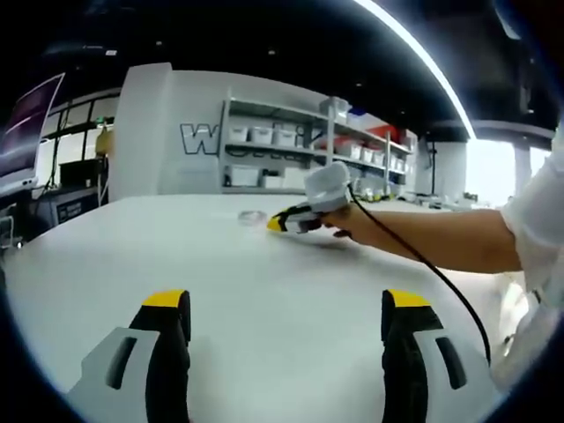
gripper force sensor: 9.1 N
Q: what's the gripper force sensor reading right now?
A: 9.1 N
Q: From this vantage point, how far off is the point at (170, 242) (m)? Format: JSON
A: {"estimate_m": 0.286}
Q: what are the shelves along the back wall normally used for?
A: they're used for storing things, like bins and boxes.
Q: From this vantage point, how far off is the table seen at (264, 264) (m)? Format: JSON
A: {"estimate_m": 0.251}
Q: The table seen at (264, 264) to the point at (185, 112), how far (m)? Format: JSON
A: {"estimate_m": 2.896}
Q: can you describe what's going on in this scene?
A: a gripper with yellow-tipped fingers is facing a big white surface in a workshop-like room. an arm reaches in from the right with another yellow-tipped device that has a black cable, close to a small clear-looking item. behind that there are shelves of bins, a white wall with dark lettering and a dark ceiling with a bright strip light.
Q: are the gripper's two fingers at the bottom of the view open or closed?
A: they're open, with a wide gap between them.
